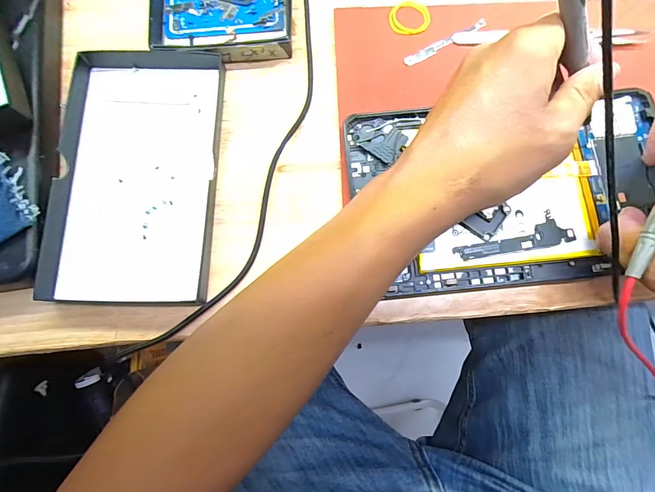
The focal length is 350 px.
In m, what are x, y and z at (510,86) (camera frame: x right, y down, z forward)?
(0.085, -0.073, 0.162)

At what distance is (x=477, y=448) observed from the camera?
36.0 centimetres

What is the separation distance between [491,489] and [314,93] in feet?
1.213

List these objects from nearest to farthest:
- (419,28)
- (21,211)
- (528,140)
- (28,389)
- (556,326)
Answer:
(528,140) < (21,211) < (419,28) < (556,326) < (28,389)

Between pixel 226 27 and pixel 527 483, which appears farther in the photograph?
pixel 527 483

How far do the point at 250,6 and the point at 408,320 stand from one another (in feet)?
0.837

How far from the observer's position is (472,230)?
0.730 ft

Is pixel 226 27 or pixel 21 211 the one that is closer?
pixel 21 211

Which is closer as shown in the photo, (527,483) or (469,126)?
(469,126)

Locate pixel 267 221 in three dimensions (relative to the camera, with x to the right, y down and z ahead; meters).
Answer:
(-0.040, -0.017, 0.237)

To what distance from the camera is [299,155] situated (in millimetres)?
251

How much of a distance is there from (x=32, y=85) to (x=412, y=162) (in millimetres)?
248

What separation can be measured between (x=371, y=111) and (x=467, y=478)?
1.108ft

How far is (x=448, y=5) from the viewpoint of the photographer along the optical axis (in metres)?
0.264

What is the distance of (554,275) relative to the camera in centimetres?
22.0

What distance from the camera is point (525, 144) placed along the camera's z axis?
16.4cm

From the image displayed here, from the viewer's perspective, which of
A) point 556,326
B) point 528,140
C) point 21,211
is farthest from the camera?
point 556,326

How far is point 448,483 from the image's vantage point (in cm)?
32.2

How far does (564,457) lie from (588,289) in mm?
161

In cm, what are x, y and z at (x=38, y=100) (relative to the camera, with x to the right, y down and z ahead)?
(-18.8, -9.5, 22.8)

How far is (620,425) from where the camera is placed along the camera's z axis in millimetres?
279

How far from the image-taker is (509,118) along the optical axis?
0.162 metres

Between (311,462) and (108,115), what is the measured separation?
1.158 feet
